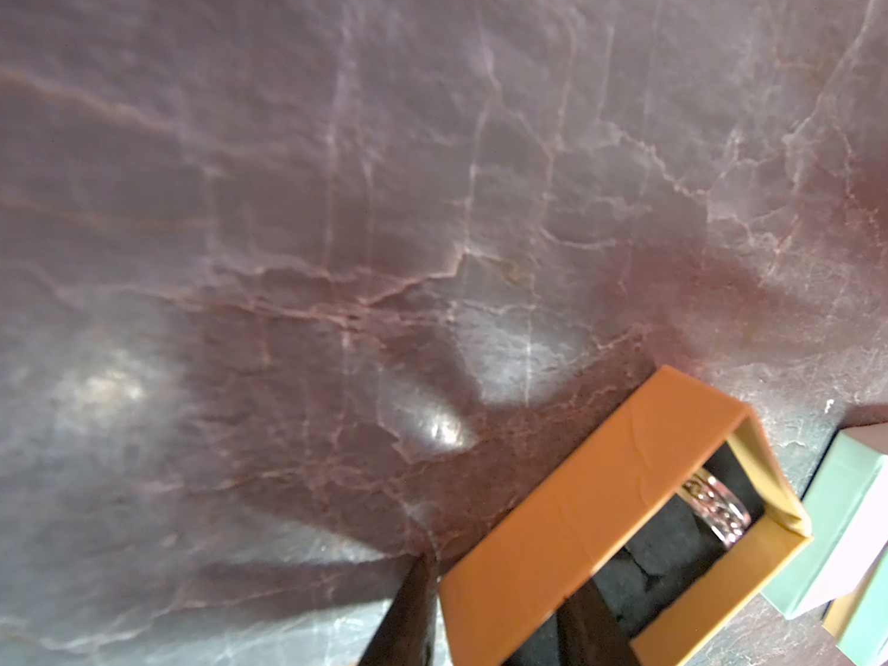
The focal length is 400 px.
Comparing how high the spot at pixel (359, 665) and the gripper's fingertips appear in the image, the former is lower.
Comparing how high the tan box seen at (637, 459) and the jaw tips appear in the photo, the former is higher.
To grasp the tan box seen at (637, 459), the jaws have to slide right.
